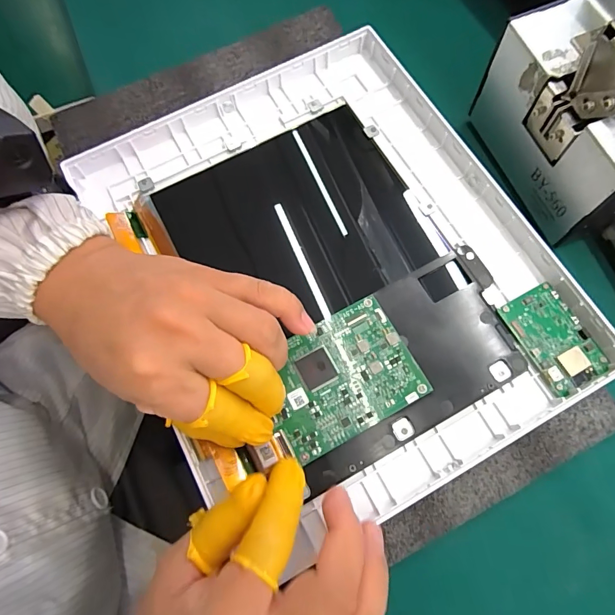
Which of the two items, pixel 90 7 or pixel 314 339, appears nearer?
pixel 314 339

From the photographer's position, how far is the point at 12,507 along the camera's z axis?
27.2 cm

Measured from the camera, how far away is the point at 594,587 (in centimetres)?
21.7

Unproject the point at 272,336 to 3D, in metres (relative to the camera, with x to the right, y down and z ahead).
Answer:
(-0.016, 0.014, 0.190)

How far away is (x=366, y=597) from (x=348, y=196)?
1.196 m

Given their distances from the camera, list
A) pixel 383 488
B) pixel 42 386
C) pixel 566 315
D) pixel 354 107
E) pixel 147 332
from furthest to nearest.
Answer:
1. pixel 42 386
2. pixel 354 107
3. pixel 566 315
4. pixel 383 488
5. pixel 147 332

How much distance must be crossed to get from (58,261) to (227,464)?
0.454ft

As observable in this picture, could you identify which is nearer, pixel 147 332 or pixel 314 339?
pixel 147 332

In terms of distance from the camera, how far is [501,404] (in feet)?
0.760

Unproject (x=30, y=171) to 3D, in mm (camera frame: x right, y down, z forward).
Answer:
(-126, -61, 188)

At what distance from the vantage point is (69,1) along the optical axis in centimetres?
79.8

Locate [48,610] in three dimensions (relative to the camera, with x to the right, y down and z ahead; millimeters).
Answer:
(-160, 189, 243)

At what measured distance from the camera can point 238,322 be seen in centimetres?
18.6

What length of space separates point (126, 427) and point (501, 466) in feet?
1.216

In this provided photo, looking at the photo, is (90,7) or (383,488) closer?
(383,488)

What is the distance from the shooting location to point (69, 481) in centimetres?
31.5

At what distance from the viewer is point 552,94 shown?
0.230m

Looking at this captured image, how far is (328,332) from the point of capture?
0.799ft

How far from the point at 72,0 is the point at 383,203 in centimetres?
79.1

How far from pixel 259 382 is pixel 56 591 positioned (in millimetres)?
219

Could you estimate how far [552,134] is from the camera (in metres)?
0.237

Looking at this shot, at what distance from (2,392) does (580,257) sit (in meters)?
0.449

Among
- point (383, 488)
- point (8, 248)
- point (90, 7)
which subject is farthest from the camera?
point (90, 7)
